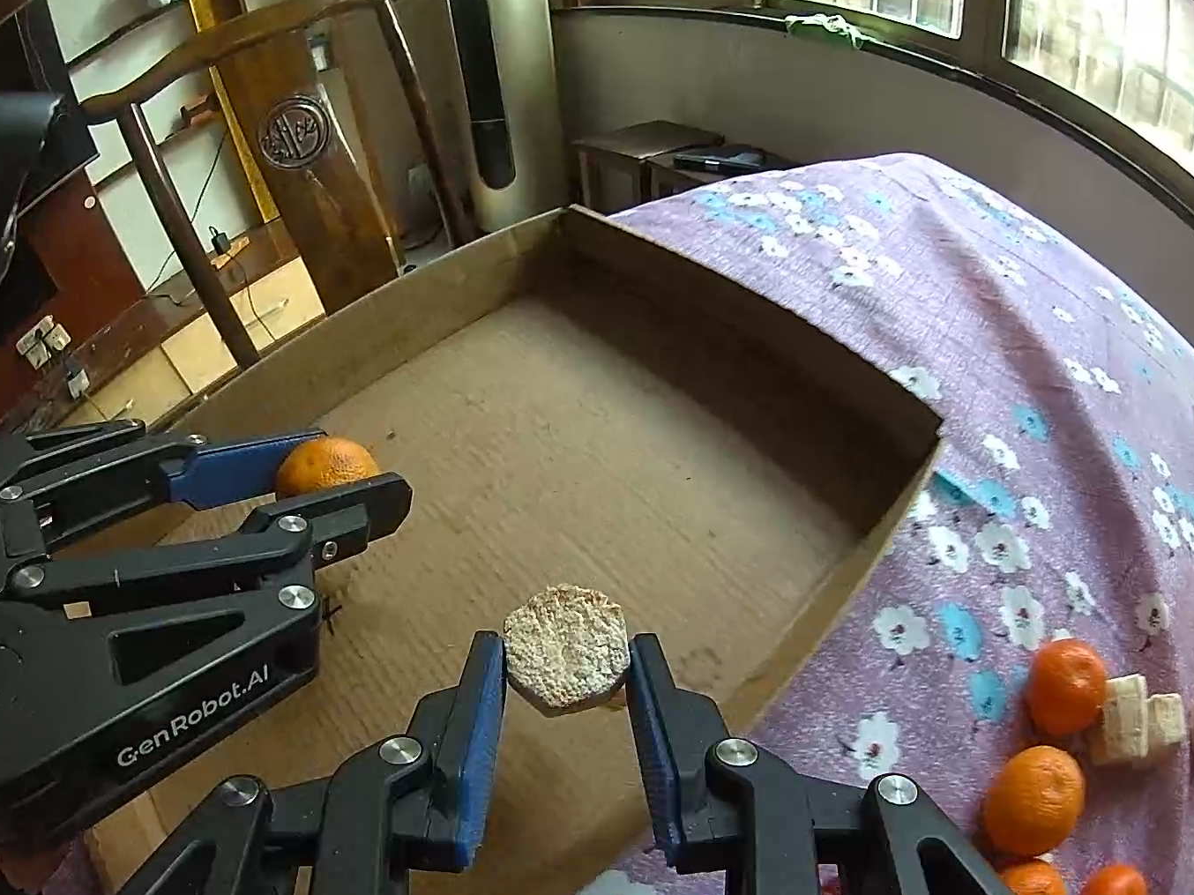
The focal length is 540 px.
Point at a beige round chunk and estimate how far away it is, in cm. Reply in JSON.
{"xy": [566, 658], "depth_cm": 11.5}
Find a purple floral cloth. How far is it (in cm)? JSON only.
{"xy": [1010, 340], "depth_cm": 22.8}
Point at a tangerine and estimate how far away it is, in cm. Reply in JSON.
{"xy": [326, 466], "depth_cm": 14.6}
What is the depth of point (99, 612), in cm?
7.3
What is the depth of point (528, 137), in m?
1.49
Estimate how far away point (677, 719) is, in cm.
8.6
